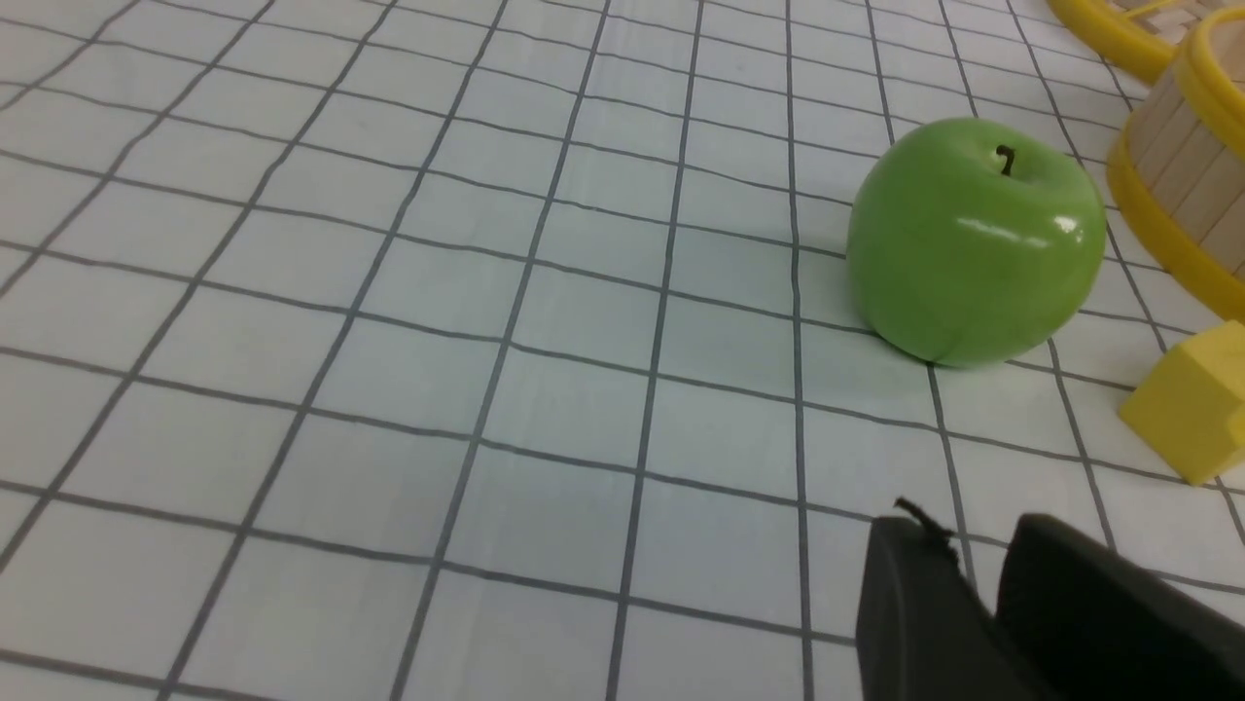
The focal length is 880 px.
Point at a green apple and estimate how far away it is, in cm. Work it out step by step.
Location: (978, 220)
Endpoints: (859, 190), (1082, 302)
Apparent size = √((1082 − 859)² + (302 − 190)²) = 250 px
Actual size ≈ 7.6 cm
Distance = focal length × actual size / apparent size = 880 × 7.6 / 250 = 26.8 cm
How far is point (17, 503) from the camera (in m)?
0.210
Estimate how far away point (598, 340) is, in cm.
28.1
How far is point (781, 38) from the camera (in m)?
0.453
